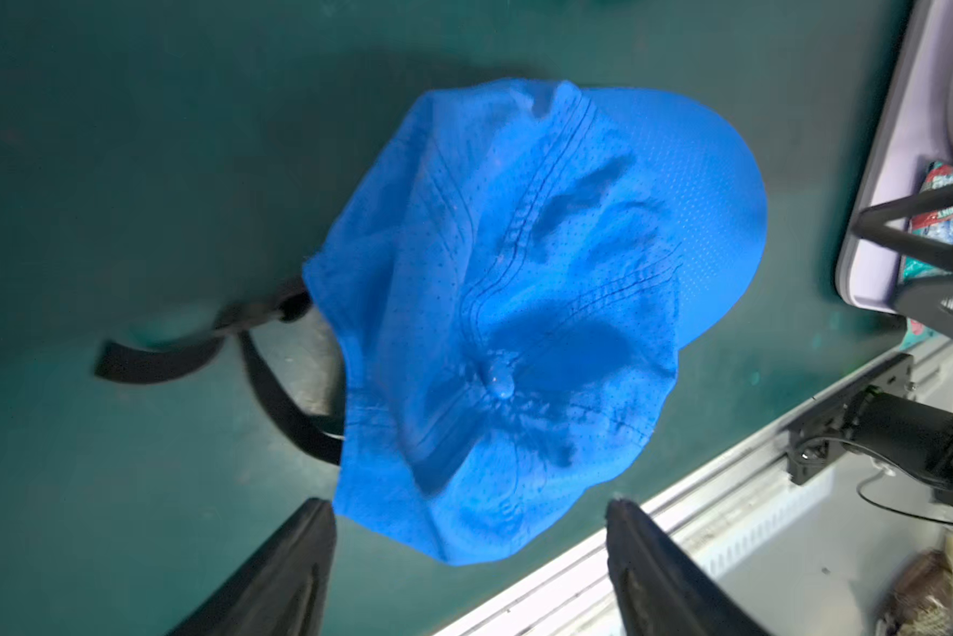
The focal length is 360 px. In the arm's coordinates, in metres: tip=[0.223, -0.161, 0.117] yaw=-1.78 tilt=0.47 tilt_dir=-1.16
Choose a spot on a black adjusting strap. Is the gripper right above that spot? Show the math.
Black adjusting strap: pixel (152, 363)
Going straight down, the gripper lands at: (437, 460)
Error right in the image ≈ -0.100 m
Error up in the image ≈ 0.019 m
Image right, in the arm's axes = (cos(yaw), sin(yaw)) = (cos(-1.78), sin(-1.78)) = (-0.208, -0.978)
Image up, in the arm's axes = (-sin(yaw), cos(yaw)) = (0.978, -0.208)
Move = error right × image right + error up × image up = -0.100 × (-0.208, -0.978) + 0.019 × (0.978, -0.208) = (0.039, 0.094) m
Target = tip + move = (0.223, -0.161) + (0.039, 0.094) = (0.262, -0.067) m
Distance to move = √(0.039² + 0.094²) = 0.102 m
Lined up (within 0.02 m)? 0.102 ≥ 0.02, so no
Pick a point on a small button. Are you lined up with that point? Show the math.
Small button: pixel (499, 383)
Going straight down, the gripper lands at: (437, 460)
Error right in the image ≈ 0.028 m
Error up in the image ≈ 0.016 m
Image right, in the arm's axes = (cos(yaw), sin(yaw)) = (cos(-1.78), sin(-1.78)) = (-0.208, -0.978)
Image up, in the arm's axes = (-sin(yaw), cos(yaw)) = (0.978, -0.208)
Move = error right × image right + error up × image up = 0.028 × (-0.208, -0.978) + 0.016 × (0.978, -0.208) = (0.010, -0.031) m
Target = tip + move = (0.223, -0.161) + (0.010, -0.031) = (0.233, -0.192) m
Distance to move = √(0.010² + (-0.031)²) = 0.033 m
Lined up (within 0.02 m)? 0.033 ≥ 0.02, so no
